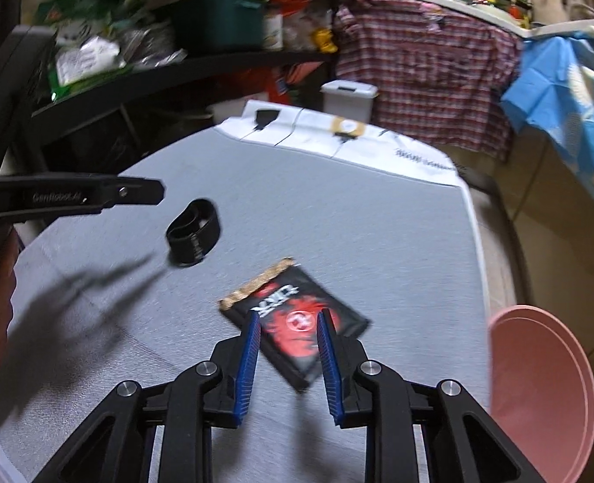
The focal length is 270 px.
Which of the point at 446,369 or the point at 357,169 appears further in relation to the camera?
the point at 357,169

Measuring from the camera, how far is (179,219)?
226mm

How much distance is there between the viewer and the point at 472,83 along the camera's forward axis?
0.765 meters

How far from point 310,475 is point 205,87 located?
2.572ft

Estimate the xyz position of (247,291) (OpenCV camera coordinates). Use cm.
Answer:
(-3.7, 3.7, 19.6)

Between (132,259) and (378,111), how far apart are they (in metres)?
1.116

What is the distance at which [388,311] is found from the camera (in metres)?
0.189

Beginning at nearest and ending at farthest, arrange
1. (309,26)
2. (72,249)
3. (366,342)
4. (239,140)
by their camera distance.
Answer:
(366,342) < (72,249) < (239,140) < (309,26)

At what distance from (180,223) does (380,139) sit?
14.14 inches

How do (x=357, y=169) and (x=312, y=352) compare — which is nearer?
(x=312, y=352)

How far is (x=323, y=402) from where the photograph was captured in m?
0.138

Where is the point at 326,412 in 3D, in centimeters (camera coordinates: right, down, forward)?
(1.8, 10.0, 13.4)

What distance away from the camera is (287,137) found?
0.443 m

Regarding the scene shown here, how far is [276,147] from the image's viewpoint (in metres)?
0.412

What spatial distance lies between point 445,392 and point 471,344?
0.131 metres

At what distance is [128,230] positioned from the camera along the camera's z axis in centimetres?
24.6

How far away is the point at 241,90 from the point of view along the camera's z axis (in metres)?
0.676

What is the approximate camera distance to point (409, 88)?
0.912 meters

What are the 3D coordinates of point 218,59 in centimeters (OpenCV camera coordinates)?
(-14.8, -35.4, 41.6)

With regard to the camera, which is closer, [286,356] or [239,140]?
[286,356]

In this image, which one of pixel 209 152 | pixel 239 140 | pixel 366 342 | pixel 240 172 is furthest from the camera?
pixel 239 140

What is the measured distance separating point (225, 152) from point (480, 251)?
0.374m

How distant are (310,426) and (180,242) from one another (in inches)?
6.61
